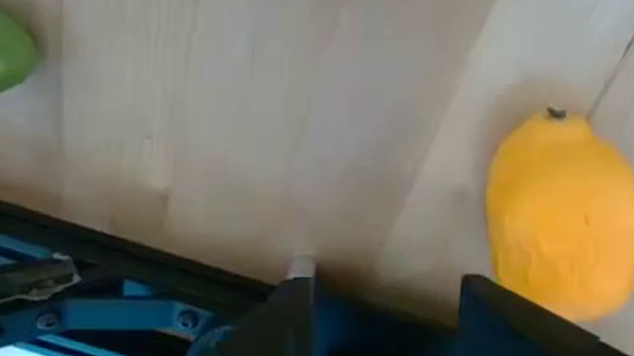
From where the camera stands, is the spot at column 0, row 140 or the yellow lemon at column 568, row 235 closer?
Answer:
The yellow lemon at column 568, row 235
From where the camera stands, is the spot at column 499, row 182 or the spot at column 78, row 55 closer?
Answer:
The spot at column 499, row 182
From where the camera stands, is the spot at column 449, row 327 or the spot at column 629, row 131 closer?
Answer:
The spot at column 629, row 131
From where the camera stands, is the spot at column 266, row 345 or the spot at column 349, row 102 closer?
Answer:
The spot at column 266, row 345
